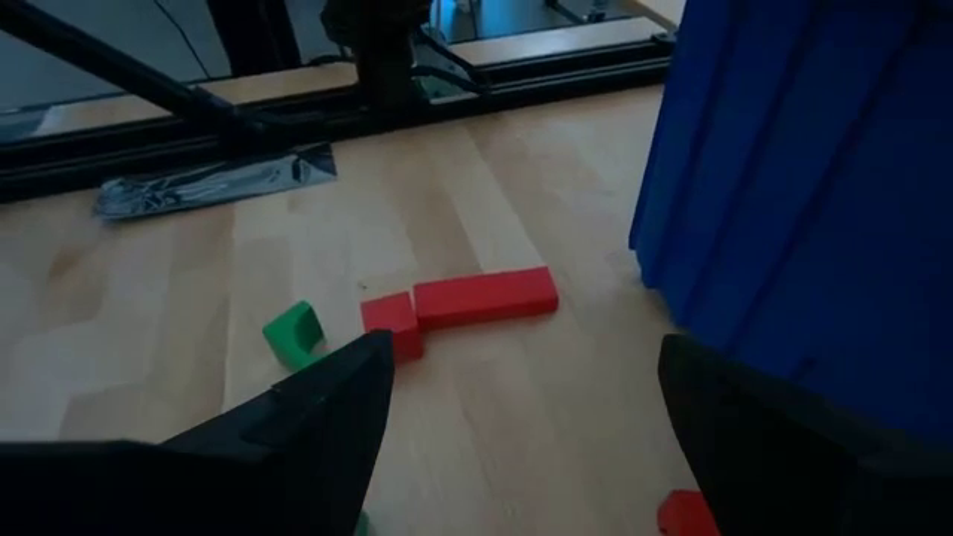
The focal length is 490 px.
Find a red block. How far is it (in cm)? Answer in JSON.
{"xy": [508, 295], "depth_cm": 30.4}
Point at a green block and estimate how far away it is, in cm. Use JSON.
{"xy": [292, 332], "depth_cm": 27.1}
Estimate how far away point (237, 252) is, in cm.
36.1
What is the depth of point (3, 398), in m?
0.28
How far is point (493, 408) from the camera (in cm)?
26.9
